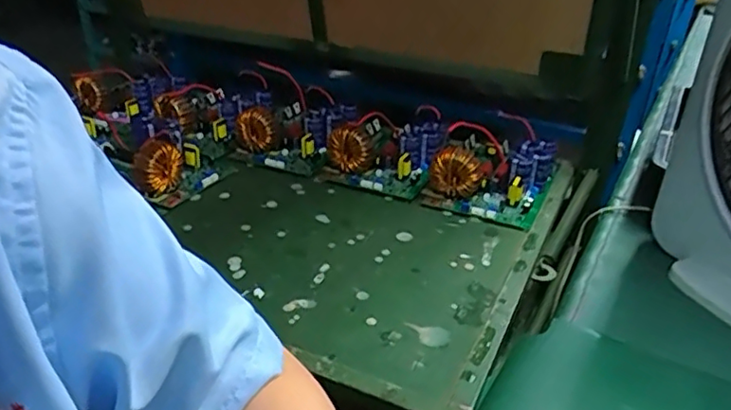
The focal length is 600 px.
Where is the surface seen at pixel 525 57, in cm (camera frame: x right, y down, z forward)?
(21.1, -19.5, 80.1)

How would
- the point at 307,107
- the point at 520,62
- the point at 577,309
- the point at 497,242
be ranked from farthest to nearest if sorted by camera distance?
the point at 307,107 > the point at 520,62 > the point at 497,242 > the point at 577,309

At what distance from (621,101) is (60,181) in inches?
29.43

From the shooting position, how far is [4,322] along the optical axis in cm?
20.3

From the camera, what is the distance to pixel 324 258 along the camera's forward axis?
2.100 ft

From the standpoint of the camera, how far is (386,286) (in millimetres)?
599

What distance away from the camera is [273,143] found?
33.31 inches

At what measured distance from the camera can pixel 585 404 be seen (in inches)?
18.57

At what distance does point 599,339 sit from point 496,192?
0.26m

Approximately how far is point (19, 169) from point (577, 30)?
2.126 ft

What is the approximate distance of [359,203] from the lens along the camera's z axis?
74.3 centimetres

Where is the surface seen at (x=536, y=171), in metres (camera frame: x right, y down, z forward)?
(0.212, -0.041, 0.749)

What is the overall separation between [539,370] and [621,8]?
44.6cm

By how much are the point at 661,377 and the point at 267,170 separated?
52.7 centimetres

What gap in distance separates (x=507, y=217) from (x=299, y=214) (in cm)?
24.9

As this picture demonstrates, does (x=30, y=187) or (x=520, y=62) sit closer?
(x=30, y=187)

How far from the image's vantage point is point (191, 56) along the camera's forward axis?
119.9cm

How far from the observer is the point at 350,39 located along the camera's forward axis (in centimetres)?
87.5

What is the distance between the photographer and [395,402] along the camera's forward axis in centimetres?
45.8

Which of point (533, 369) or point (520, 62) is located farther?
point (520, 62)

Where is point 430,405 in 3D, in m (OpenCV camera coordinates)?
(0.050, 0.153, 0.454)

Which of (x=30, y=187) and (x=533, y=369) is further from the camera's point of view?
(x=533, y=369)

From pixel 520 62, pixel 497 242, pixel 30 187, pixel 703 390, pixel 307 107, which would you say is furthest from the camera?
pixel 307 107
